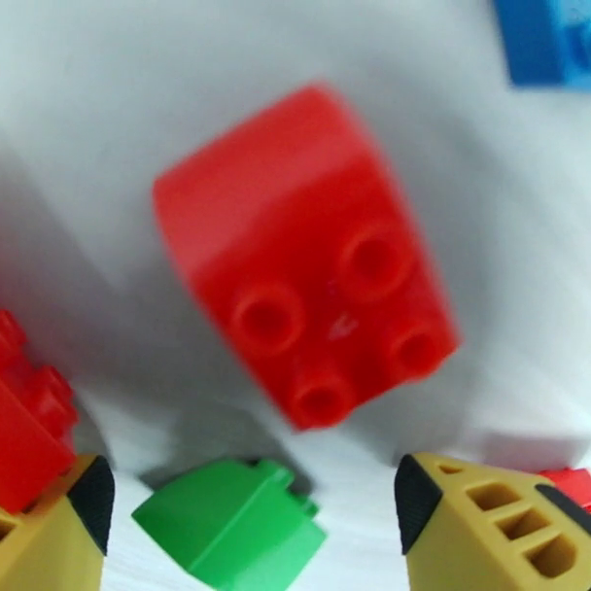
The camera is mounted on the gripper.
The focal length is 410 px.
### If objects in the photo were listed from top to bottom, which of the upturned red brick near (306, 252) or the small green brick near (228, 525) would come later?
the small green brick

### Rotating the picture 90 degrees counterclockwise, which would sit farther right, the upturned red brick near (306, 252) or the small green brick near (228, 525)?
the small green brick

